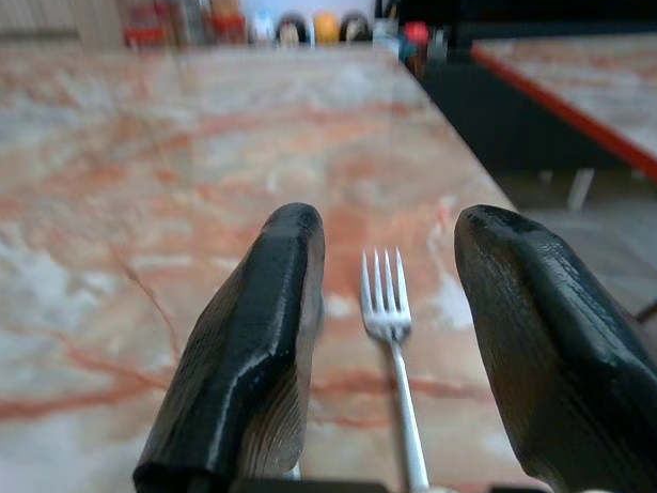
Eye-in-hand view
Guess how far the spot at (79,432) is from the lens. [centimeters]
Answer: The depth is 16.9 cm.
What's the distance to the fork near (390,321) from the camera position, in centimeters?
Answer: Depth: 21.4 cm.
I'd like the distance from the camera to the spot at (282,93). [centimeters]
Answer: The spot at (282,93) sits about 54.5 cm away.
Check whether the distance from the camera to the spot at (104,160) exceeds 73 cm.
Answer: No
